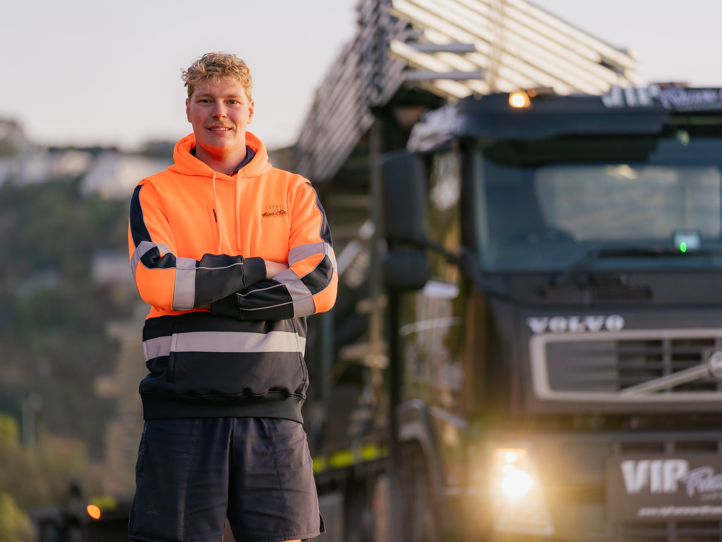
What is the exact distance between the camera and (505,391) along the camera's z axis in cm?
899

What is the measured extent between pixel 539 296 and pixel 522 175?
0.79m

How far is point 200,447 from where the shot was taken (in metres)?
4.58

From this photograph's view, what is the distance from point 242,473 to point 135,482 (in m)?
0.29

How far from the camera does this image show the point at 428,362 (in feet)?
35.5

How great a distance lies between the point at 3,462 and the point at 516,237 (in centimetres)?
6258

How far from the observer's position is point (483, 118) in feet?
31.8

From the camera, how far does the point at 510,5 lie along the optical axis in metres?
12.5

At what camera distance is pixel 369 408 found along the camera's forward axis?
1533cm

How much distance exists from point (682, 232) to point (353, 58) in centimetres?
561

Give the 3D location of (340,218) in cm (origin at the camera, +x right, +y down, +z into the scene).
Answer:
(-21, -54, 1969)

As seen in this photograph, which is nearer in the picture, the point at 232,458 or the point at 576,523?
the point at 232,458

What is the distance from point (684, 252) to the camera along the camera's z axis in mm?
9326

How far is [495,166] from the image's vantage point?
969 cm

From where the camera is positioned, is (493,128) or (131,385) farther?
(131,385)

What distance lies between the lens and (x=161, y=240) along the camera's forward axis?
4.82 metres

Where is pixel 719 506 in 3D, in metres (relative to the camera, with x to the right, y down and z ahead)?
(1.68, 1.10, 8.98)

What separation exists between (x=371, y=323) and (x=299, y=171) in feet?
20.5

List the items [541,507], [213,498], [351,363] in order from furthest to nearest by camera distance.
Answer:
[351,363]
[541,507]
[213,498]

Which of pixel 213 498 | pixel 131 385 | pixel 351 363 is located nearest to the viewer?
pixel 213 498

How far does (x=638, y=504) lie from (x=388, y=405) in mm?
3732

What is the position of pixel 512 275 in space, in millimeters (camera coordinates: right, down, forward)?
(731, 20, 9281)
